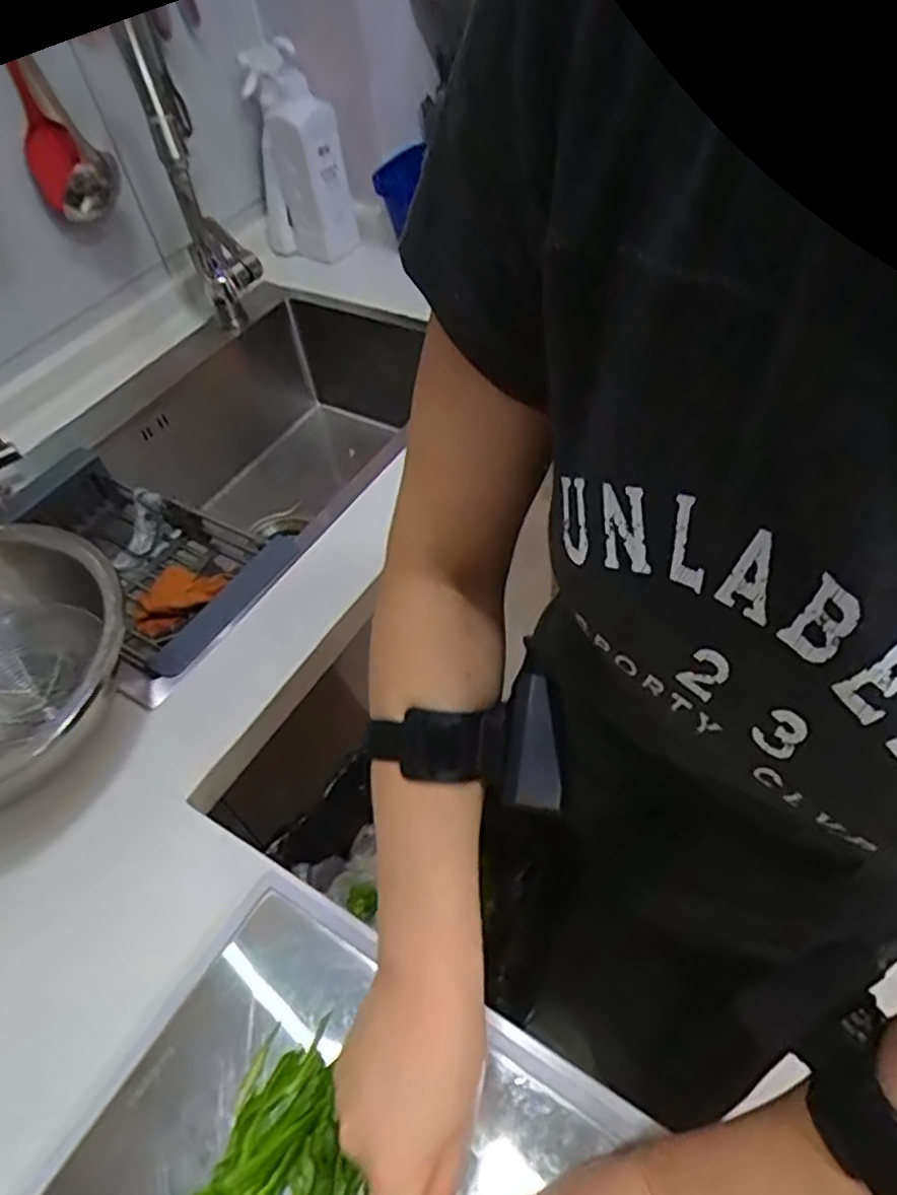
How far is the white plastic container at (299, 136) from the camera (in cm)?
102.9
